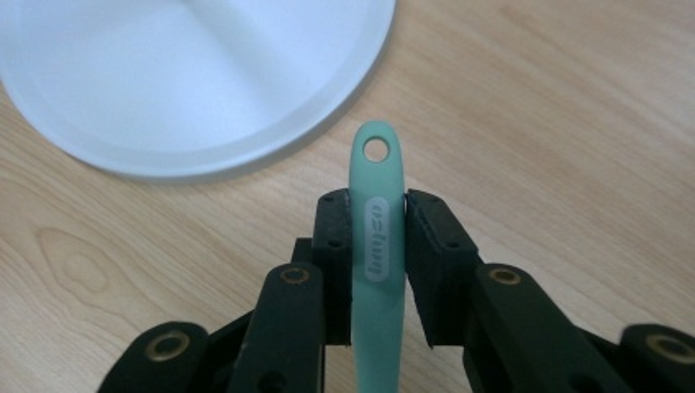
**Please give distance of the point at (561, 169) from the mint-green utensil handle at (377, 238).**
4.4 inches

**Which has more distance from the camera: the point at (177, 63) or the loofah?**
I can't spot any loofah.

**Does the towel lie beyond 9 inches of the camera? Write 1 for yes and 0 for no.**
The camera can't see the towel from here.

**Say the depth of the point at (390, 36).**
7.2 inches

